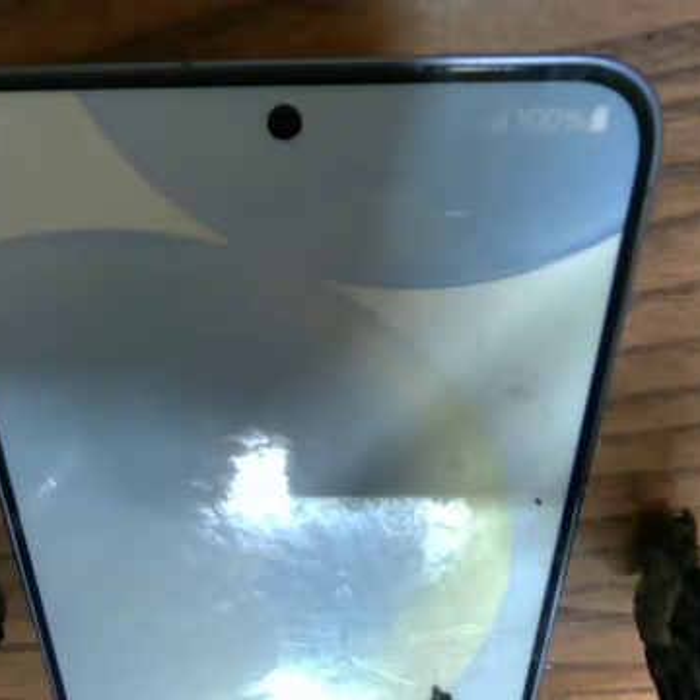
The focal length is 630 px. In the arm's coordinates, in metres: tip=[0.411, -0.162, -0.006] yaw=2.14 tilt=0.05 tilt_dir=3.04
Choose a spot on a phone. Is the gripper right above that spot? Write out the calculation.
Phone: at (286, 259)
Where the gripper would land: (284, 574)
Gap right in the picture: about 0.000 m
Gap up in the picture: about 0.050 m
Picture right, in the arm's axes = (cos(yaw), sin(yaw)) = (cos(2.14), sin(2.14)) = (-0.539, 0.842)
Picture up, in the arm's axes = (-sin(yaw), cos(yaw)) = (-0.842, -0.539)
Move = gap right * picture right + gap up * picture up = 0.000 * (-0.539, 0.842) + 0.050 * (-0.842, -0.539) = (-0.042, -0.027) m
Target = tip + move = (0.411, -0.162) + (-0.042, -0.027) = (0.369, -0.189) m
Distance to move = sqrt((-0.042)^2 + (-0.027)^2) = 0.050 m
Lined up (within 0.02 m)? 0.050 >= 0.02, so no
